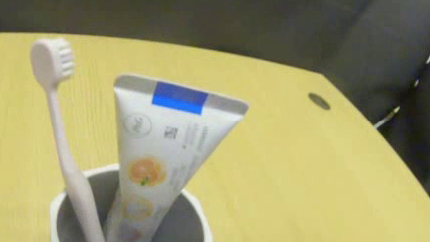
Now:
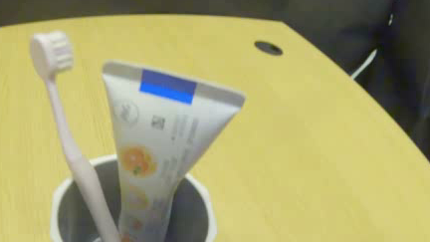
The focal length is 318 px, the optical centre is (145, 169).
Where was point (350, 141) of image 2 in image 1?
[388, 190]
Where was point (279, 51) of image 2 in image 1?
[328, 105]
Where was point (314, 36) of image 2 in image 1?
[348, 90]
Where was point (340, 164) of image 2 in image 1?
[384, 209]
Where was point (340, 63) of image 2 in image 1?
[368, 116]
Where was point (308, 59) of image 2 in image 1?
[348, 112]
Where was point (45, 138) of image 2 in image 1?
hidden
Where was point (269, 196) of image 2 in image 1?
[347, 232]
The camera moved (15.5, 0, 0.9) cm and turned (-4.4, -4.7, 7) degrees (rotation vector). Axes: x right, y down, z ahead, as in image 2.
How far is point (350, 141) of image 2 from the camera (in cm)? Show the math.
Same point in image 1: (388, 190)
Lens distortion: too large to triangulate
Depth ~ 37.7 cm
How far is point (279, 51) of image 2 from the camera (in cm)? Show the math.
Same point in image 1: (328, 105)
Lens distortion: too large to triangulate
Depth ~ 53.5 cm
